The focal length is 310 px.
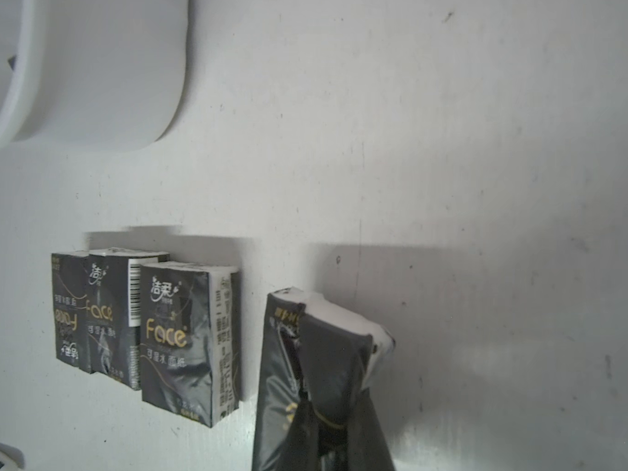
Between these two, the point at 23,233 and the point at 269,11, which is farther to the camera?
the point at 23,233

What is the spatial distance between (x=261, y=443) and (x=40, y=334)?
9.55 inches

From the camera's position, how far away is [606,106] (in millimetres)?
82

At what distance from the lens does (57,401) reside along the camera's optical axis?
230mm

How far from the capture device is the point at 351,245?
0.374 ft

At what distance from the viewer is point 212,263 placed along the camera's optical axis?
0.146 metres

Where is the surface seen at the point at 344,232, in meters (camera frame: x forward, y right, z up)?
(0.115, 0.011, 0.001)

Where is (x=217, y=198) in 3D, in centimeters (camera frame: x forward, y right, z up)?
(14.2, -4.5, 1.6)

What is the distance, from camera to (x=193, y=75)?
0.145 metres

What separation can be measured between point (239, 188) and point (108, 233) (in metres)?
0.108

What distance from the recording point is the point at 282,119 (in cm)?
12.4

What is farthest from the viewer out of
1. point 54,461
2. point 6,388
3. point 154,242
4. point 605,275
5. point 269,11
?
point 6,388

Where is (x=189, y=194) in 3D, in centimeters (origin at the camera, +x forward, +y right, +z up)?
(15.0, -6.2, 1.9)

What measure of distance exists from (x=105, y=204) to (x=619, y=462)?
0.801 ft

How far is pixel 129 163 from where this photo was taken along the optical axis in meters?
0.171

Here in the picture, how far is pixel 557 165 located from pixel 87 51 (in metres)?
0.153

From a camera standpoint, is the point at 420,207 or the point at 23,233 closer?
the point at 420,207

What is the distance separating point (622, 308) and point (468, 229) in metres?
0.040

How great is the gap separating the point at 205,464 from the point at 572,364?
0.164 meters

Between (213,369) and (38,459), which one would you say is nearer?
(213,369)

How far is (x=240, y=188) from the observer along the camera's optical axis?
136 mm

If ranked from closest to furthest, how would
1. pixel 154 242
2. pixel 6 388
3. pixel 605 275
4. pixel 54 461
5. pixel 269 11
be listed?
pixel 605 275
pixel 269 11
pixel 154 242
pixel 54 461
pixel 6 388

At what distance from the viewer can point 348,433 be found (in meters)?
0.077
